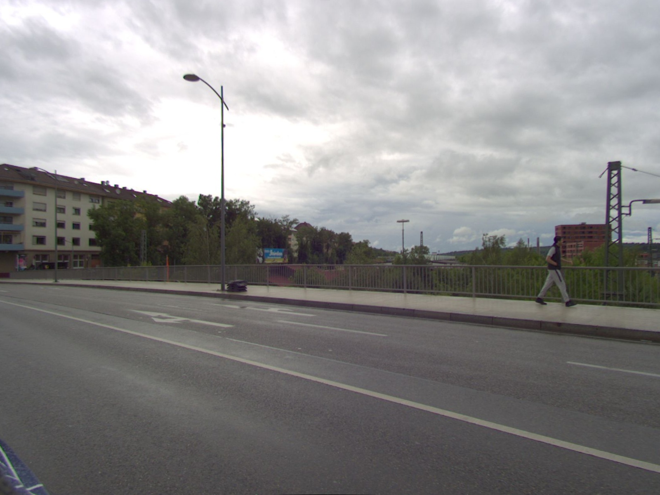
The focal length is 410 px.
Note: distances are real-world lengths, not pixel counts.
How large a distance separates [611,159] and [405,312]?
39.0 feet

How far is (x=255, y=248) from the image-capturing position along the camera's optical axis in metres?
37.0

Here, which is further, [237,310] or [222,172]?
[222,172]

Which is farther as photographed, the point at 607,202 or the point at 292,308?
the point at 607,202

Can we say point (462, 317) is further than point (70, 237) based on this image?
No

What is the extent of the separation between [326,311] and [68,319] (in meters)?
6.35

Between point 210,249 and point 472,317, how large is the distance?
1165 inches

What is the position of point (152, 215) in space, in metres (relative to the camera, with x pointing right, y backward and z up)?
(-32.16, -74.39, 5.69)

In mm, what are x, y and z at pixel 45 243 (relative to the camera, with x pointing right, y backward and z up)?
(-51954, -74781, 711)

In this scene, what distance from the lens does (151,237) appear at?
73.7m

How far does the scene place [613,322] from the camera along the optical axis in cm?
800

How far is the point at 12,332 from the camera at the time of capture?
805 centimetres

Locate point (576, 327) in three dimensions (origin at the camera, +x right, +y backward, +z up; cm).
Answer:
(495, -830, -157)

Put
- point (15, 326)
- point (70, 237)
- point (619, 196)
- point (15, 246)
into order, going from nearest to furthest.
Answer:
point (15, 326)
point (619, 196)
point (15, 246)
point (70, 237)

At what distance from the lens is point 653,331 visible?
297 inches

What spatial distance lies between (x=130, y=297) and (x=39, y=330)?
8.43m

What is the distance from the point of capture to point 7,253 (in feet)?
226

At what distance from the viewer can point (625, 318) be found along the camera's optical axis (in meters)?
8.56

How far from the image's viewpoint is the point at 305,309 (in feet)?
38.6

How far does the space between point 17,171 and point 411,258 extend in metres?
71.8

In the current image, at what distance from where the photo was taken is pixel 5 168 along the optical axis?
7239 centimetres

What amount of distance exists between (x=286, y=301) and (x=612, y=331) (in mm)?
9089

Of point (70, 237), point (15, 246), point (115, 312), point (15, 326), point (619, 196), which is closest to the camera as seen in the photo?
point (15, 326)
